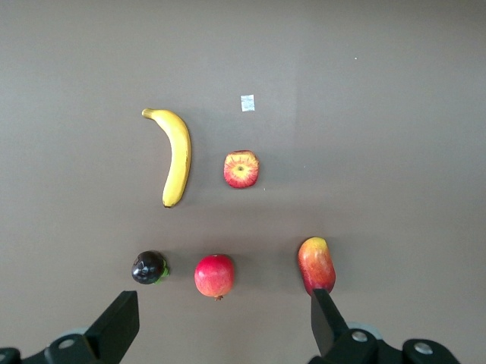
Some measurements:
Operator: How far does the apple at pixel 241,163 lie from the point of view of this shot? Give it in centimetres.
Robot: 51.5 centimetres
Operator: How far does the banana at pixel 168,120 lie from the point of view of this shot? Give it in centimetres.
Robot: 53.8 centimetres
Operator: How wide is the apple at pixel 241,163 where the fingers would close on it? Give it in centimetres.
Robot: 6.0 centimetres
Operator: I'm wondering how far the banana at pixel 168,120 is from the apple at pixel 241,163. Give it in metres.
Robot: 0.158 metres
